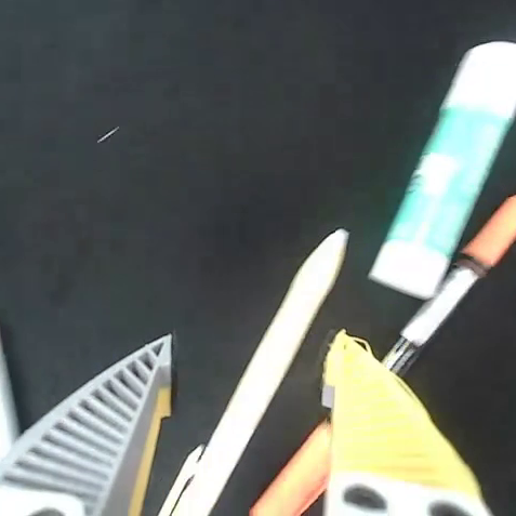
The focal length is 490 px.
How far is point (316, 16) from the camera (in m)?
0.167
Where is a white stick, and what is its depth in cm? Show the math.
Location: (314, 280)
Opposite edges: (247, 366), (279, 383)
Apparent span = sqrt((279 - 247)**2 + (383 - 366)**2) = 36 px
Physical span ~ 1.3 cm
Distance from the camera = focal length * physical span / apparent span = 490 * 1.3 / 36 = 17.7 cm
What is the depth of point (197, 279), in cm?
16.9
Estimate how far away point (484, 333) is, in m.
0.173
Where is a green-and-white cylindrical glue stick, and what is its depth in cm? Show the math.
Location: (493, 75)
Opposite edges: (398, 289), (508, 42)
Apparent span = sqrt((508 - 398)**2 + (289 - 42)**2) = 270 px
Physical span ~ 9.2 cm
Distance from the camera = focal length * physical span / apparent span = 490 * 9.2 / 270 = 16.7 cm
